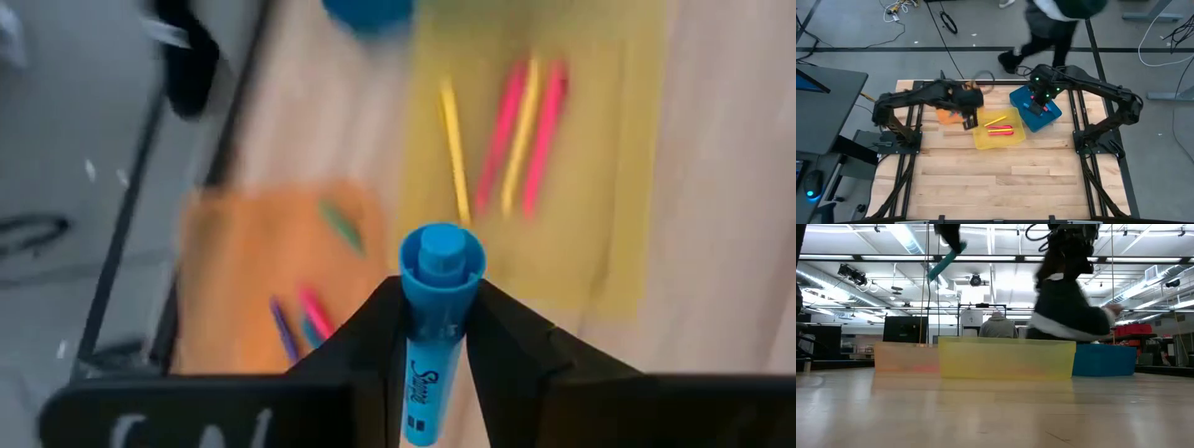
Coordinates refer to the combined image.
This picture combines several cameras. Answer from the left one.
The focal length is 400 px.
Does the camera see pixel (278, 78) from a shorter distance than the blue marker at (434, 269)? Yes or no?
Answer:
No.
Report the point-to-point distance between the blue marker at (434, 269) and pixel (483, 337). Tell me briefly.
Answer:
The blue marker at (434, 269) and pixel (483, 337) are 1.8 centimetres apart.
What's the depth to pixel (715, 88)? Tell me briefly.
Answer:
Looking through the camera, pixel (715, 88) is about 33.2 centimetres away.
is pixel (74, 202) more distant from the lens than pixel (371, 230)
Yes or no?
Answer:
Yes.
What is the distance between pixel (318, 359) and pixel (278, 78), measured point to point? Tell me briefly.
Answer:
Pixel (318, 359) and pixel (278, 78) sit about 42.9 centimetres from each other.
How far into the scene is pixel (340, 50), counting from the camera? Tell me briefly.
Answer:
From the lens, pixel (340, 50) is about 41.8 centimetres away.
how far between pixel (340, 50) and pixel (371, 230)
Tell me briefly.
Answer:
Taking depth into account, pixel (340, 50) and pixel (371, 230) are 19.1 centimetres apart.
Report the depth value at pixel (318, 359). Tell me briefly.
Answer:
From the lens, pixel (318, 359) is about 6.4 centimetres away.
